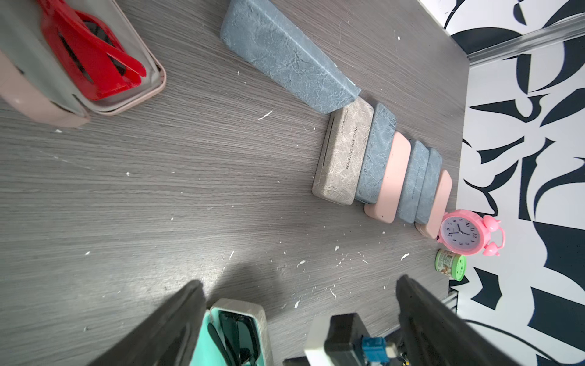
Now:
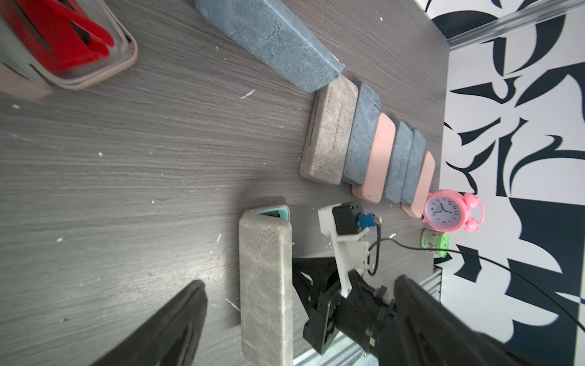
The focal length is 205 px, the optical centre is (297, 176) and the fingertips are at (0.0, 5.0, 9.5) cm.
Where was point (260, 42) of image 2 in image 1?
[279, 69]
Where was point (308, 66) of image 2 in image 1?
[325, 90]
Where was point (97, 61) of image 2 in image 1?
[130, 89]
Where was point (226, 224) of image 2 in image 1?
[239, 241]
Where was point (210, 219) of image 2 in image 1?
[224, 236]
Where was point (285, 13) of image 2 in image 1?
[304, 43]
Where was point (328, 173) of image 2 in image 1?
[341, 193]
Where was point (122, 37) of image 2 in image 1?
[153, 67]
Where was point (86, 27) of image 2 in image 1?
[123, 60]
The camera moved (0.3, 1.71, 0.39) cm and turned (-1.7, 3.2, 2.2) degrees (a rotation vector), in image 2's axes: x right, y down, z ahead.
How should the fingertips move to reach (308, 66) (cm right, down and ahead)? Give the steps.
In image 1: (325, 90)
Lens distortion: small
With the camera's turn undone = (325, 90) rotated by (1.7, -3.2, -2.2) degrees = (310, 82)
Parallax in y = 82 − 66 = 16 px
Pixels from centre = 82 − 176 = -94 px
Depth = (focal length × move down − pixels from centre × move ahead) ÷ parallax = (205 × 1.71 − (-94) × 0.39) ÷ 16 = (350.55 − (-36.66)) ÷ 16 = 387.21 ÷ 16 = 24.2 cm
Right of the camera ≈ 1.3 cm
Down from the camera ≈ -12.2 cm
Offset = (right, down, depth) − fingertips = (1.3, -12.2, 24.2) − (0.0, 5.0, 9.5) = (1.3, -17.2, 14.7) cm
Would the fingertips close on that exact spot? no
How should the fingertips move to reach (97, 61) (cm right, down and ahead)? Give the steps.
In image 1: (130, 89)
Lens distortion: small
With the camera's turn undone = (130, 89) rotated by (1.7, -3.2, -2.2) degrees = (104, 84)
Parallax in y = 84 − 61 = 23 px
Pixels from centre = 84 − 176 = -92 px
Depth = (focal length × move down − pixels from centre × move ahead) ÷ parallax = (205 × 1.71 − (-92) × 0.39) ÷ 23 = (350.55 − (-35.88)) ÷ 23 = 386.43 ÷ 23 = 16.8 cm
Right of the camera ≈ -16.5 cm
Down from the camera ≈ -8.8 cm
Offset = (right, down, depth) − fingertips = (-16.5, -8.8, 16.8) − (0.0, 5.0, 9.5) = (-16.5, -13.8, 7.3) cm
Would the fingertips close on that exact spot? no
